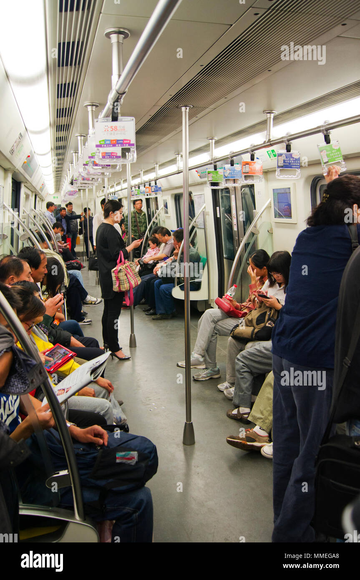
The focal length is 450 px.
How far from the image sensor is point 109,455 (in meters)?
2.08

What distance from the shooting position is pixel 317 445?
2.06 meters

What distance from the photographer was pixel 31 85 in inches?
173

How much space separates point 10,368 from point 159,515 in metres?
1.63

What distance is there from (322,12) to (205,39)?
77cm

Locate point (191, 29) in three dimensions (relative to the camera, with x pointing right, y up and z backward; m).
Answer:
(0.07, 1.61, -2.76)

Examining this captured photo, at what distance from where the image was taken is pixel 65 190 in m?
17.5

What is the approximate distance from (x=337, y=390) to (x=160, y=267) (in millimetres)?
6368

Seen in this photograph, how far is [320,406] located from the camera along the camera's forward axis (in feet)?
6.70

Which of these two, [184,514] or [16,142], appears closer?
[184,514]

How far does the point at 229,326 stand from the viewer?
180 inches

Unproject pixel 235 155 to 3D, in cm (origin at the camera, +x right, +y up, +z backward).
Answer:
(66, 160, -530)

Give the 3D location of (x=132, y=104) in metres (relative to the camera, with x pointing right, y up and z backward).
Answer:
(-0.50, 1.94, -4.66)

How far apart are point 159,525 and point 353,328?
1.70 metres

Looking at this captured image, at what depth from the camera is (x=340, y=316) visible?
5.59 ft

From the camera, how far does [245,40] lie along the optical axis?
114 inches

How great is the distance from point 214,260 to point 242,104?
326 centimetres

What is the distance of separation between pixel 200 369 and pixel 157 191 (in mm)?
5528

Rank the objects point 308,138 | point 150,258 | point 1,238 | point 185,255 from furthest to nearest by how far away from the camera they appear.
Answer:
point 150,258, point 1,238, point 308,138, point 185,255

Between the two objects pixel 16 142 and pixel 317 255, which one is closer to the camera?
pixel 317 255

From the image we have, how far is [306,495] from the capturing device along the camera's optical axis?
211 centimetres

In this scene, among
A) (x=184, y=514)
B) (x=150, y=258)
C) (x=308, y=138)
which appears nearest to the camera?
(x=184, y=514)
